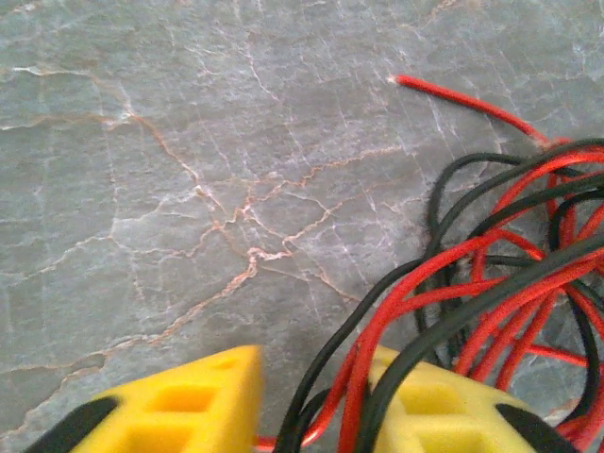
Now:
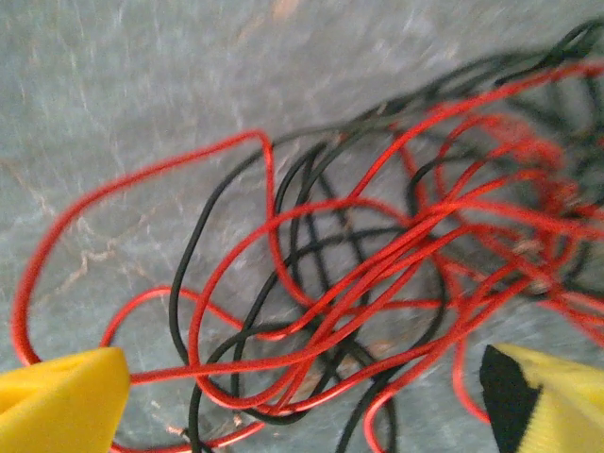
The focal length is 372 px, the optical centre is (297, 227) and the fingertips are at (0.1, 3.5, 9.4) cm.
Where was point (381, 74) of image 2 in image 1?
[580, 82]
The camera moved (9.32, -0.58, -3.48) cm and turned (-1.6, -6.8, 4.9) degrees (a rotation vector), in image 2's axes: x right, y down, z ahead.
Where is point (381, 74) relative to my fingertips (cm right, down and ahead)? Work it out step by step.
Same point in image 1: (580, 82)
Lens distortion: small
Corrected for the turn = (580, 82) rotated by (1.6, 6.8, -4.9) degrees = (645, 25)
Shift in x = 645 − 381 = 264 px
Pixels from centre = 645 − 297 = 348 px
Depth = (focal length × move right − pixels from centre × move ahead) / shift = (372 × 9.32 − 348 × (-3.48)) / 264 = (3467.04 − (-1211.04)) / 264 = 4678.08 / 264 = 17.7 cm
Right of the camera = (x − centre x) × depth / focal length = (381 − 297) × 17.7 / 372 = 4.0 cm
Down from the camera = (y − centre y) × depth / focal length = (74 − 227) × 17.7 / 372 = -7.3 cm
Offset = (right, down, depth) − fingertips = (4.0, -7.3, 17.7) − (0.1, 3.5, 9.4) = (3.9, -10.8, 8.3) cm
Would closing now pinch that exact spot? no
